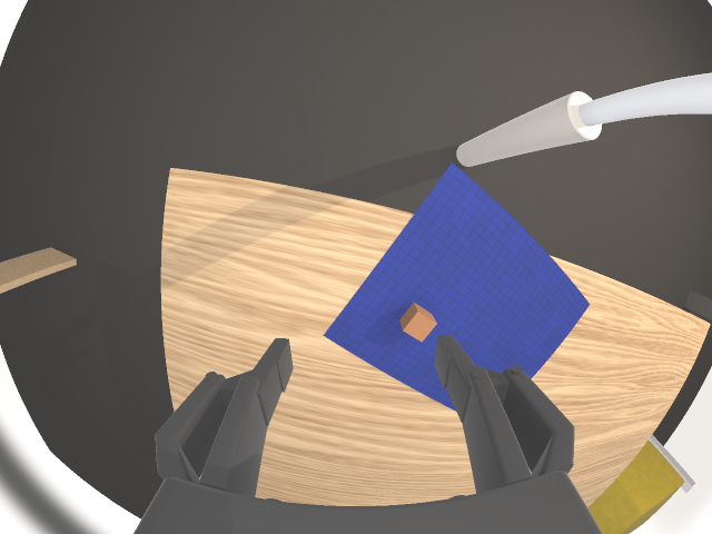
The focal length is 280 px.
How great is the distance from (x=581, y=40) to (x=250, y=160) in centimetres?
167.6

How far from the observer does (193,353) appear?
46.6cm

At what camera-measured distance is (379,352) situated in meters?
0.450

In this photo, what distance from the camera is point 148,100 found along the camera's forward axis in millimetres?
880

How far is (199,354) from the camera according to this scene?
0.466 meters

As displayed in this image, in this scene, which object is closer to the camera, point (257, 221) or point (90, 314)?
point (257, 221)

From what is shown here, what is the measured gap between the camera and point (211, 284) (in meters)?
0.430

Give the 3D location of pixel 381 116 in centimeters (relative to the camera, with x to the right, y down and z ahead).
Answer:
(8.9, -53.8, 90.9)

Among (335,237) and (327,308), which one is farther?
(327,308)

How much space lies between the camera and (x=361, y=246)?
1.344 ft

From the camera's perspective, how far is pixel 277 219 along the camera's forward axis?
0.403 metres

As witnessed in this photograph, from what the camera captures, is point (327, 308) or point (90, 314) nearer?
point (327, 308)

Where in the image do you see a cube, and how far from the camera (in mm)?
[417, 322], 396 mm

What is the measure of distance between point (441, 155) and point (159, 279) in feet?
4.273

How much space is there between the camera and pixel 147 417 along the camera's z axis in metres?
1.326

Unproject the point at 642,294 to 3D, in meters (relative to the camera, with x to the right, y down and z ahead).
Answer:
(0.672, 0.064, 0.417)

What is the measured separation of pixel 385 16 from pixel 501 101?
56.9 centimetres

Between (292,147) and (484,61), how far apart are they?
839 mm
